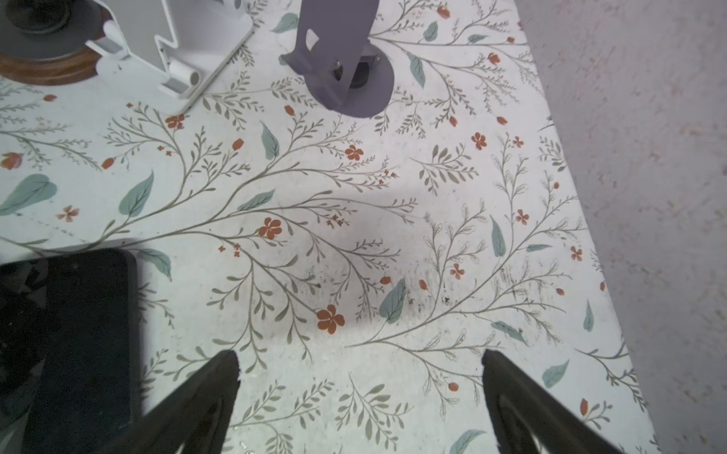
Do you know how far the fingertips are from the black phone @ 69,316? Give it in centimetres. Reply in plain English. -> I'd put it at 17.7cm.
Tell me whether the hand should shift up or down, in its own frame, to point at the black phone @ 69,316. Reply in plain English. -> Shift down.
